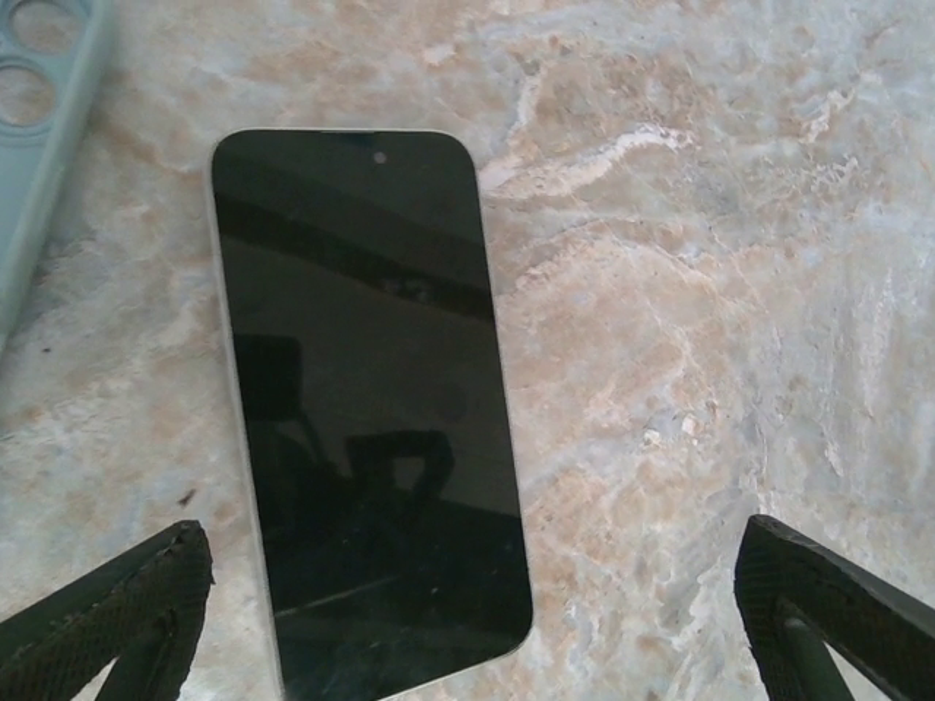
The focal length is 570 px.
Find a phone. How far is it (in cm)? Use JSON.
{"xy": [365, 349], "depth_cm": 14.7}
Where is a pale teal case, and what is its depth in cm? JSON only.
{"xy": [37, 152], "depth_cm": 12.9}
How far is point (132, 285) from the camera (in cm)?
13.6
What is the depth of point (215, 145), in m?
0.145
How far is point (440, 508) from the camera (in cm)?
15.3
